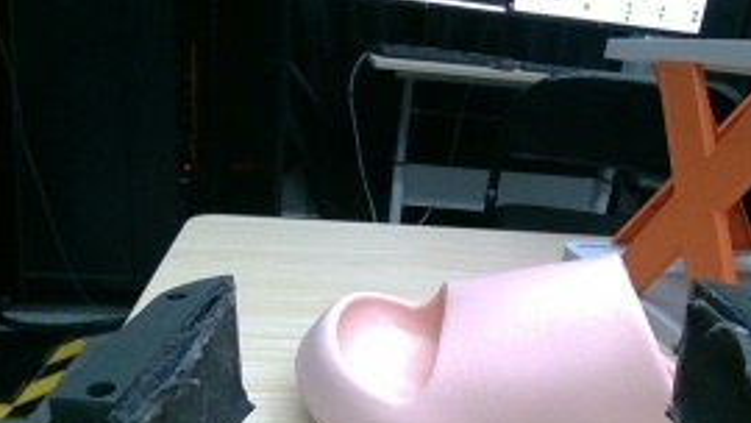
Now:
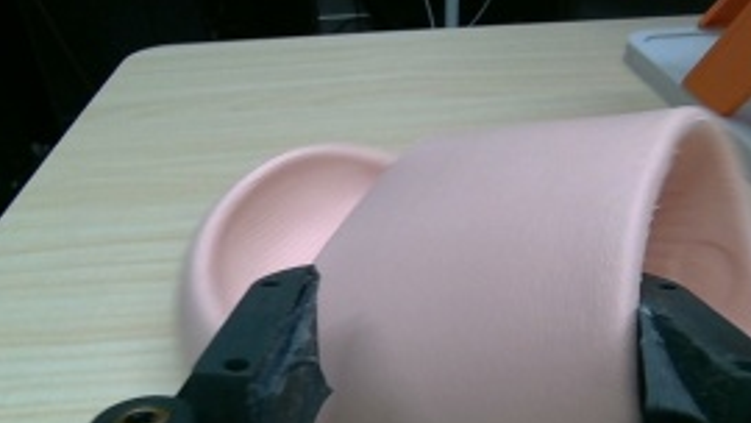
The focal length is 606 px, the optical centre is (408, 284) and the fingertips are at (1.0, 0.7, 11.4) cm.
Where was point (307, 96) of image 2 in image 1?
[340, 258]
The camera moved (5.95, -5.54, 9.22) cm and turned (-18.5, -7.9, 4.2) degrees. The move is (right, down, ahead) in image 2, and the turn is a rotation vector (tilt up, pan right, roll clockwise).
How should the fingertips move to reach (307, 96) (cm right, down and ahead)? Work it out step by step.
Match in image 1: (340, 258)
Lens distortion: small
Without the rotation = (340, 258) rotated by (18.5, 7.9, -4.2) degrees = (413, 55)
Shift in x = 413 - 307 = 106 px
Pixels from centre = 413 - 408 = 5 px
Depth = (focal length * move right - pixels from centre * move ahead) / shift = (606 * 5.95 - 5 * 9.22) / 106 = (3605.7 - 46.1) / 106 = 3559.6 / 106 = 33.6 cm
Right of the camera = (x - centre x) * depth / focal length = (307 - 408) * 33.6 / 606 = -5.6 cm
Down from the camera = (y - centre y) * depth / focal length = (96 - 284) * 33.6 / 606 = -10.4 cm
Offset = (right, down, depth) - fingertips = (-5.6, -10.4, 33.6) - (1.0, 0.7, 11.4) = (-6.6, -11.1, 22.2) cm
Would the fingertips close on that exact spot? no
